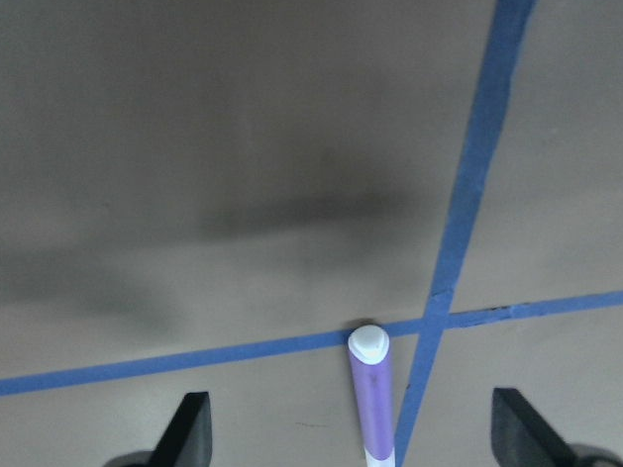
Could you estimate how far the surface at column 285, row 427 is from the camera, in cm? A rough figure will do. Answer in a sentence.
The camera is separated from the surface at column 285, row 427 by 22 cm.

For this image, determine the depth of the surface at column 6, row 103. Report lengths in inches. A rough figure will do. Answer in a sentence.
The distance from the camera to the surface at column 6, row 103 is 4 in.

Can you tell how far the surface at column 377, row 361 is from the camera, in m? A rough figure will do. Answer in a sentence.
From the lens, the surface at column 377, row 361 is about 0.17 m away.

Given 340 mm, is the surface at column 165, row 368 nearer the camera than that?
Yes

